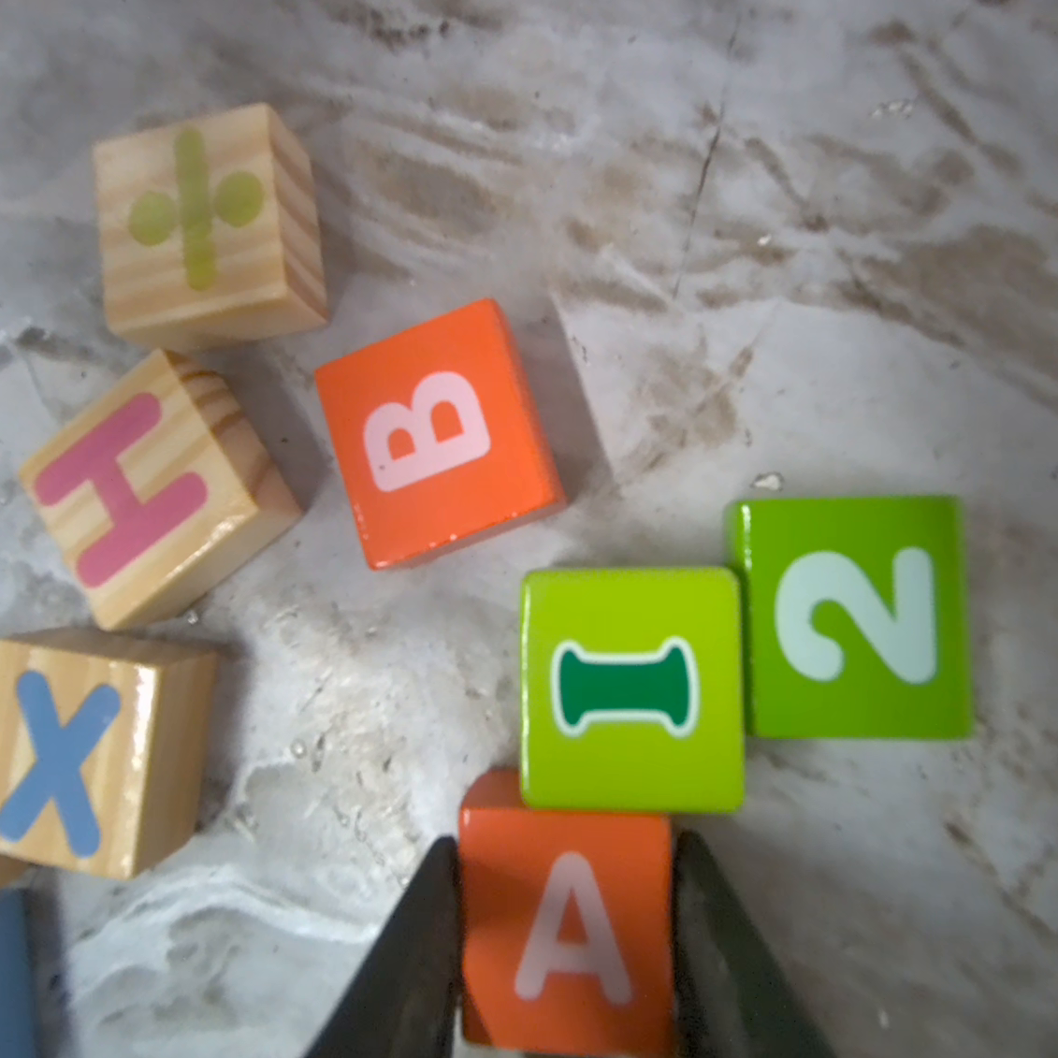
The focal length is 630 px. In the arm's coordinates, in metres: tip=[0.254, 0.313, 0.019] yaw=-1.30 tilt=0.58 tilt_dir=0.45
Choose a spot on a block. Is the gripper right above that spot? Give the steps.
Block: pixel (565, 933)
Where the gripper would land: (572, 868)
Gap right in the picture ~ 0.000 m
Gap up in the picture ~ -0.003 m
Picture right, in the arm's axes = (cos(yaw), sin(yaw)) = (cos(-1.30), sin(-1.30)) = (0.267, -0.964)
Picture up, in the arm's axes = (-sin(yaw), cos(yaw)) = (0.964, 0.267)
Move = gap right * picture right + gap up * picture up = 0.000 * (0.267, -0.964) + (-0.003) * (0.964, 0.267) = (-0.003, -0.001) m
New position = tip + move = (0.254, 0.313) + (-0.003, -0.001) = (0.251, 0.312) m
Length of the move = sqrt((-0.003)**2 + (-0.001)**2) = 0.003 m
Lined up (within 0.02 m)? 0.003 < 0.02, so yes
